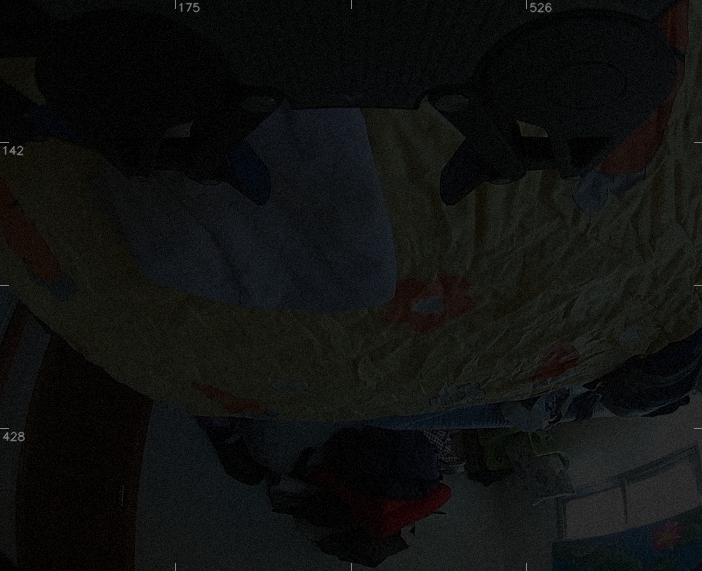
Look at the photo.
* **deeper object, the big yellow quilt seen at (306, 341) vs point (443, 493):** point (443, 493)
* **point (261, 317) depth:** 34.0 centimeters
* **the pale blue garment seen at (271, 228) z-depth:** 21.0 centimeters
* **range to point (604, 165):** 18.6 centimeters
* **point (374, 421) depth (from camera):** 63.3 centimeters
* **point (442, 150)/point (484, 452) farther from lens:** point (484, 452)
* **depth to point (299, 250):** 22.7 centimeters
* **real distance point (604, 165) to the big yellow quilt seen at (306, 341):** 35.3 centimeters
